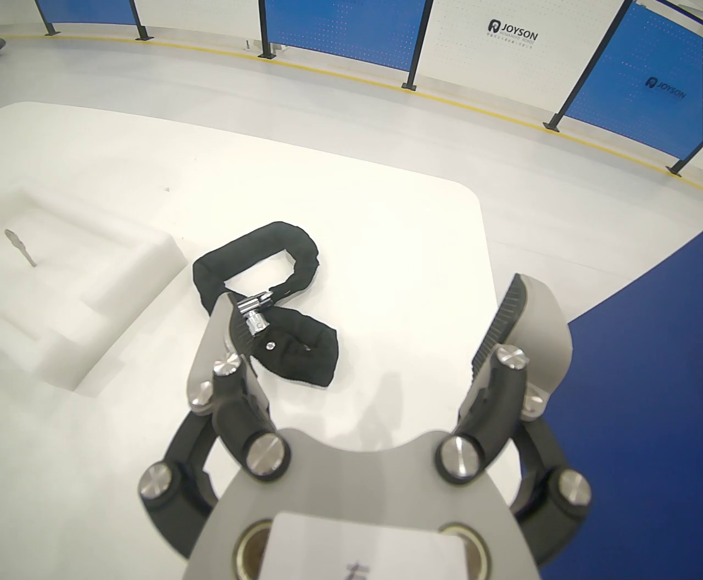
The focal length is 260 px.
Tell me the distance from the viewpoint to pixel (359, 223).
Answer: 15.4 inches
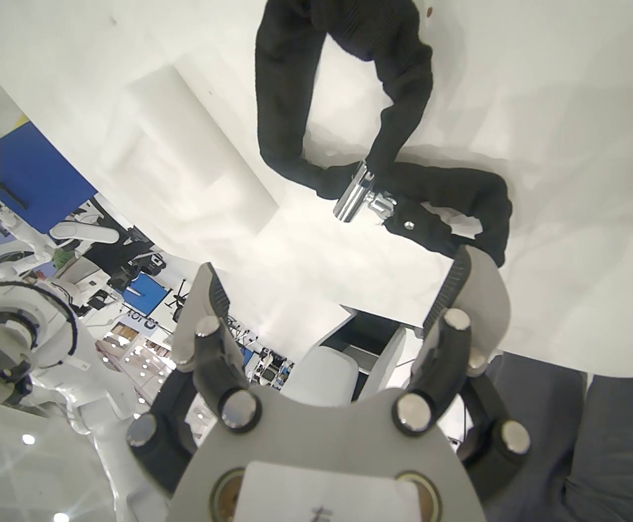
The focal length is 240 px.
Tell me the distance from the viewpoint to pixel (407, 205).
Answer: 6.6 inches
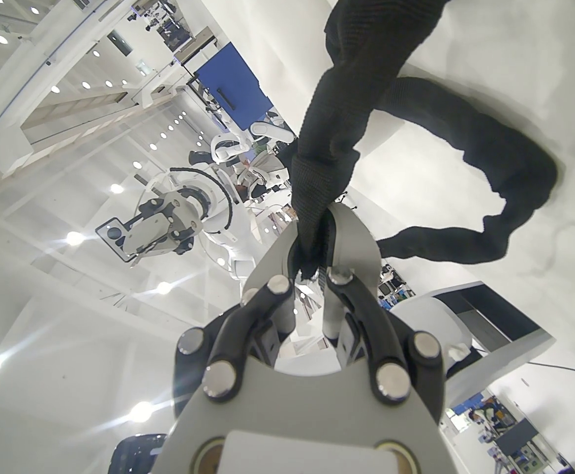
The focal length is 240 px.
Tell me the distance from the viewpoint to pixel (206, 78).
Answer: 50.6 inches
